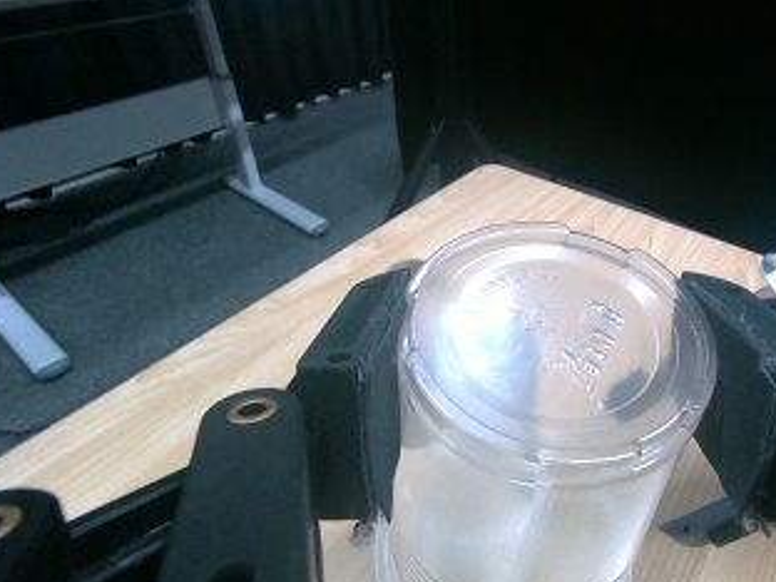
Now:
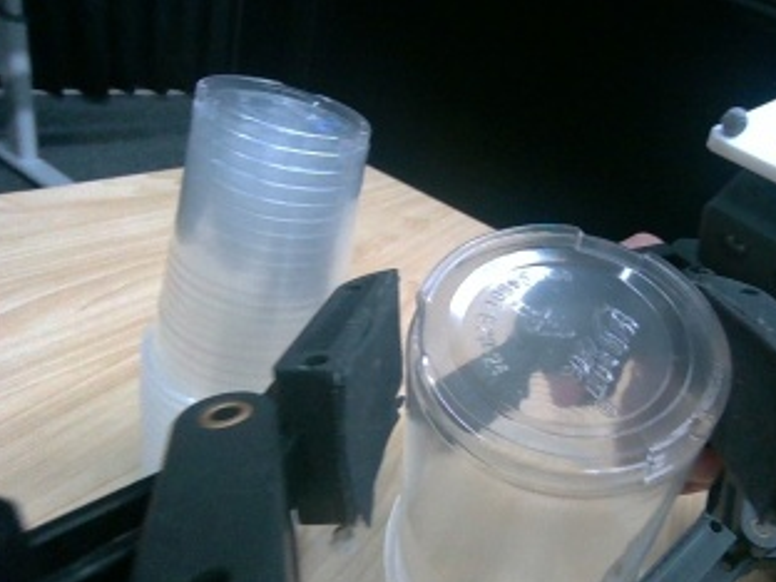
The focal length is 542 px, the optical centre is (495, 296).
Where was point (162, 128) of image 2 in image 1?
[341, 128]
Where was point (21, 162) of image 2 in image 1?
[252, 192]
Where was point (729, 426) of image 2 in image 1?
on the gripper
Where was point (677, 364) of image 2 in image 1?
moved
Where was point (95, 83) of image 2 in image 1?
[287, 105]
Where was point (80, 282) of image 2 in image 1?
hidden
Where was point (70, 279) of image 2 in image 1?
hidden
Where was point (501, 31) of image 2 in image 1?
out of view
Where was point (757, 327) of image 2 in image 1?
on the gripper
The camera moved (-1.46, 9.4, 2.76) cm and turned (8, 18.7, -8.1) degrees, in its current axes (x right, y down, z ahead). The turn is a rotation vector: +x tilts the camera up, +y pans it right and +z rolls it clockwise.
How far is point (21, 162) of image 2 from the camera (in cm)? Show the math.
In image 1: (252, 192)
Lens distortion: small
Without the rotation = (252, 192) rotated by (-8, -18.7, 8.1) degrees = (21, 200)
Parallax in y = 200 - 162 = 38 px
Pixels from centre = 200 - 296 = -96 px
Depth = (focal length * move down - pixels from centre * move ahead) / parallax = (542 * 9.4 - (-96) * 2.76) / 38 = (5094.8 - (-264.96)) / 38 = 5359.76 / 38 = 141.0 cm
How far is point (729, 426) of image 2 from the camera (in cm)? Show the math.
In image 1: it moves with the camera, so can't triangulate
Estimated depth ≈ 9.1 cm
